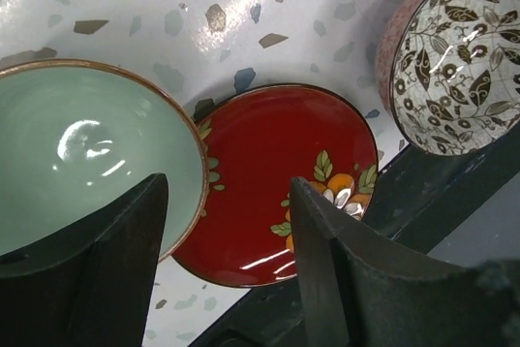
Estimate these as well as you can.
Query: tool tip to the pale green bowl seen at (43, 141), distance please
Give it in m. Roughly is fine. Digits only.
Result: 0.12
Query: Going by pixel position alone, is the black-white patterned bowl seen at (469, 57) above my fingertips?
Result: yes
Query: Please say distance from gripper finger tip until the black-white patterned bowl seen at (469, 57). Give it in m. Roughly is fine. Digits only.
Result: 0.21
